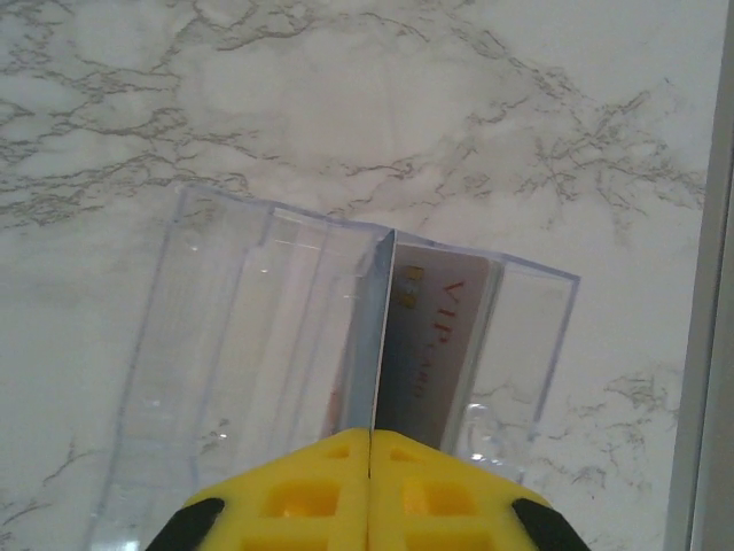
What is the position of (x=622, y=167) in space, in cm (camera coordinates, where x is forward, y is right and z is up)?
(23.9, 13.6, 6.0)

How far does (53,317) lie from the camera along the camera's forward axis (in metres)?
0.160

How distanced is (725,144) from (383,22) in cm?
22.1

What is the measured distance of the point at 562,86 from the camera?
221 millimetres

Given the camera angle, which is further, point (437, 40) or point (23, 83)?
point (437, 40)

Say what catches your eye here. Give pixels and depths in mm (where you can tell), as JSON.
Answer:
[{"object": "pale card", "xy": [365, 333], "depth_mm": 200}, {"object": "clear rack", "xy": [207, 344]}]

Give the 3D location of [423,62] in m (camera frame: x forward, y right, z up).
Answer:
(0.196, 0.025, 0.094)

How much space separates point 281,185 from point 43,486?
0.143 m

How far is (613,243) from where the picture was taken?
0.243 m

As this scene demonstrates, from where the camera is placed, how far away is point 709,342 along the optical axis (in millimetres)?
304

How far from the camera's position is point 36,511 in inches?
6.47

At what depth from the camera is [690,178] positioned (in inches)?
10.14

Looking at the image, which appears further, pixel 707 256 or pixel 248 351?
pixel 707 256

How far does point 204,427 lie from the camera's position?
18.1 centimetres

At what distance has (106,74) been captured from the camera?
15.7cm

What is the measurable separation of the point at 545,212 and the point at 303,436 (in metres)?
0.158
